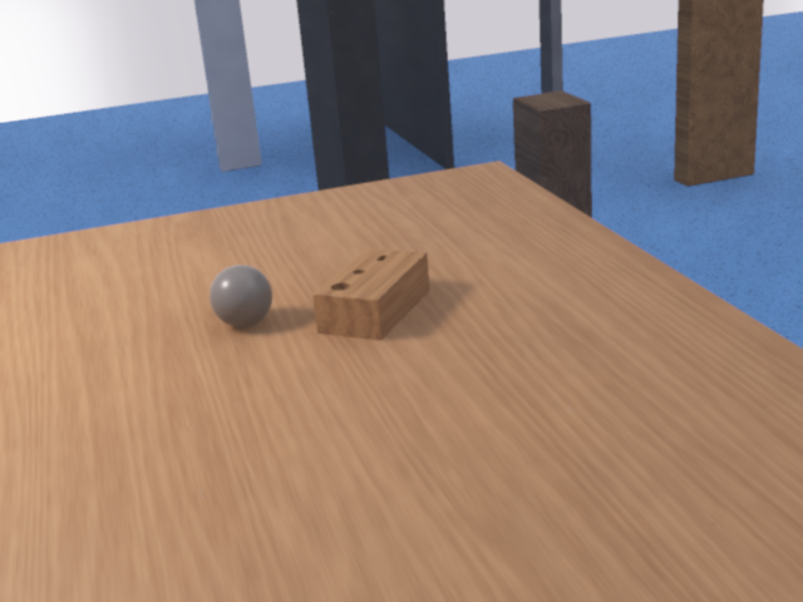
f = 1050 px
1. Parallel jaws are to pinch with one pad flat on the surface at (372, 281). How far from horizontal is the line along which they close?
90 degrees
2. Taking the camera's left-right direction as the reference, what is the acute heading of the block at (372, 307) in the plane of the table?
67 degrees
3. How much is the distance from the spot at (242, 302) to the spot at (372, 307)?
8.3 centimeters
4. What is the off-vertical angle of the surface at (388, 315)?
0 degrees
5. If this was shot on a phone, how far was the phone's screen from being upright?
23 degrees
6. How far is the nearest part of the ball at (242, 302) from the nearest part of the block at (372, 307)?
3.3 centimeters
